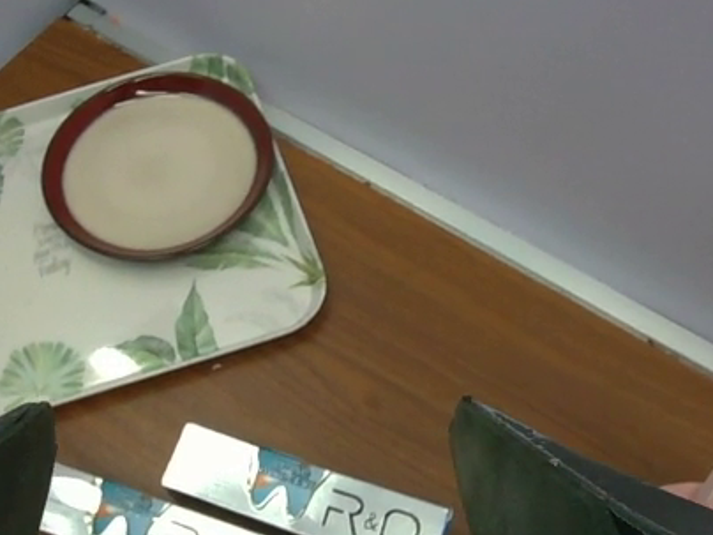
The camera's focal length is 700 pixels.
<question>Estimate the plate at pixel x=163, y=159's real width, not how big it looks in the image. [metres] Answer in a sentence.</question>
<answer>Side to side, the width of the plate at pixel x=163, y=159 is about 0.202 m.</answer>
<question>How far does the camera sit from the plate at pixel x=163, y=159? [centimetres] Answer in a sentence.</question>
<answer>The plate at pixel x=163, y=159 lies at roughly 61.5 cm from the camera.</answer>
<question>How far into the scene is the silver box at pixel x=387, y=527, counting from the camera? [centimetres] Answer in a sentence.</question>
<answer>Relative to the camera, the silver box at pixel x=387, y=527 sits at a depth of 44.4 cm.</answer>
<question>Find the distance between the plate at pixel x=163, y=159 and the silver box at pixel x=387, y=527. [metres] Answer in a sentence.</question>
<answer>distance from the plate at pixel x=163, y=159 to the silver box at pixel x=387, y=527 is roughly 0.366 m</answer>
